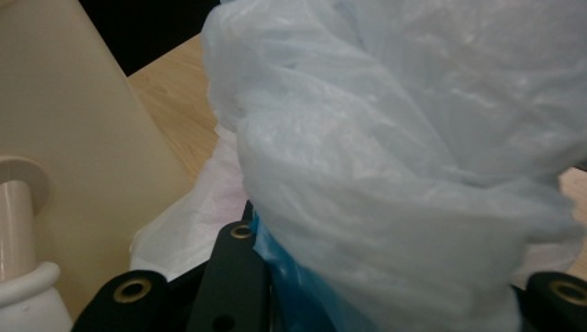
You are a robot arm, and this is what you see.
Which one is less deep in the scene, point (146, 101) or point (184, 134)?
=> point (184, 134)
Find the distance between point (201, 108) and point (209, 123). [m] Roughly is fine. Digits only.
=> 0.05
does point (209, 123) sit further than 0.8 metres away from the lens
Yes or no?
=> no
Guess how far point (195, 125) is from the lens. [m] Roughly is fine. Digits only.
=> 0.48
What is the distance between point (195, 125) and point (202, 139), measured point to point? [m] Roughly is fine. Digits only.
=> 0.04
